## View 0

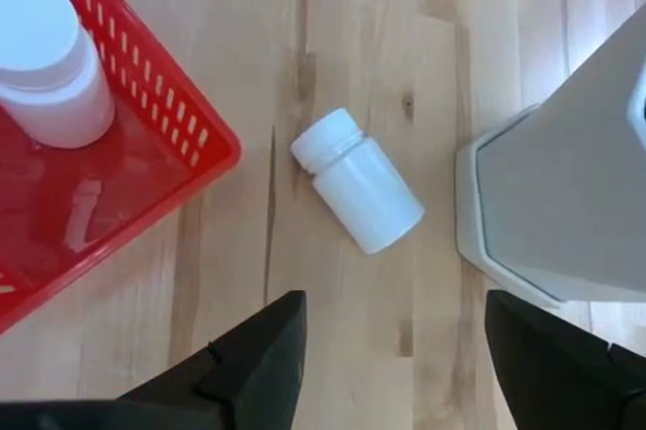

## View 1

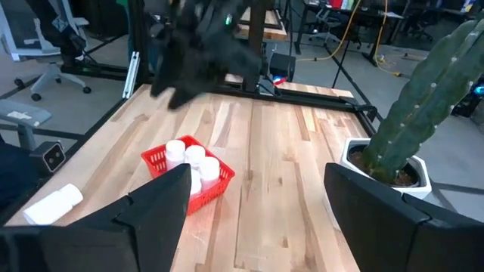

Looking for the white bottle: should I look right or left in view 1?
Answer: Left.
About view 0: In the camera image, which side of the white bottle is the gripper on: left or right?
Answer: Right.
